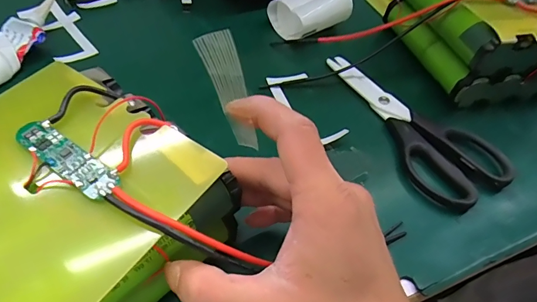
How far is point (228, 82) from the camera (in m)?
0.194
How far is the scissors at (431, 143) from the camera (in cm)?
34.2
